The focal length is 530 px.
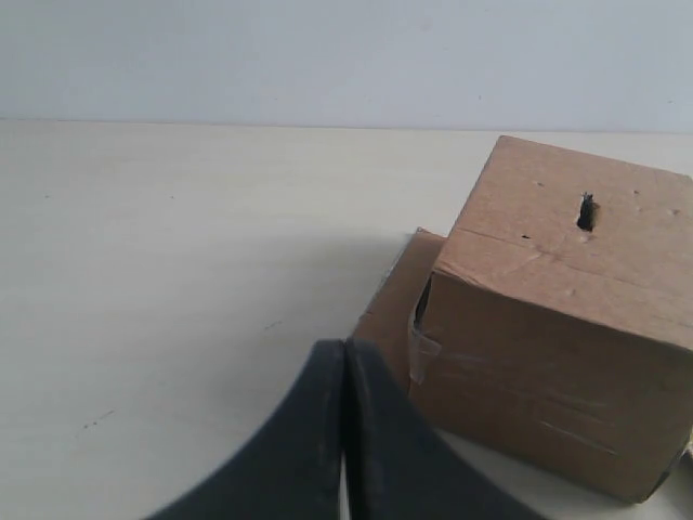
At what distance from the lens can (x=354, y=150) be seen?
625 millimetres

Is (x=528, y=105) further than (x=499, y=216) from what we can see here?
Yes

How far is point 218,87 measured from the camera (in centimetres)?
64.1

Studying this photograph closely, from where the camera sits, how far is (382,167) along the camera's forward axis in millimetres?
592

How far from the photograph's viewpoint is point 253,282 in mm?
419

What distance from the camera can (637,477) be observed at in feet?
0.907

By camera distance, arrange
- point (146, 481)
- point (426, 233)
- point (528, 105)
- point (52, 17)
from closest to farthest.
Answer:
1. point (146, 481)
2. point (426, 233)
3. point (52, 17)
4. point (528, 105)

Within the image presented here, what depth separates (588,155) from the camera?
0.384 m

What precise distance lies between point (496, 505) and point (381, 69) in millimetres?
623

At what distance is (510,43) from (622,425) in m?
0.489

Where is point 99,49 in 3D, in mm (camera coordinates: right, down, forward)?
(-276, -210, 606)

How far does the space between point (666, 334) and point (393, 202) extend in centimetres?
31.8

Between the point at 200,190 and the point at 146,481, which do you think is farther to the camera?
the point at 200,190

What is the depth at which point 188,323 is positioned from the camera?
14.94 inches

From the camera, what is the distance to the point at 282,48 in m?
0.617

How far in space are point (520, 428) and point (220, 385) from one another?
17.9cm

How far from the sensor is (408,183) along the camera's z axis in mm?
564

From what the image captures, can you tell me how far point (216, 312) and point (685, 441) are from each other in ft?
0.956

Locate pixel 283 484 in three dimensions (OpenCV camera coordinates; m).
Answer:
(-0.007, 0.030, 0.065)

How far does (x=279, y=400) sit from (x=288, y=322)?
0.068 m

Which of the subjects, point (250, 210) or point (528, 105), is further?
point (528, 105)

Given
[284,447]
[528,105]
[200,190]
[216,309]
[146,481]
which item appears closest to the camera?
[284,447]

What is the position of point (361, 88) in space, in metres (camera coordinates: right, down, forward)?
(0.020, -0.180, 0.653)
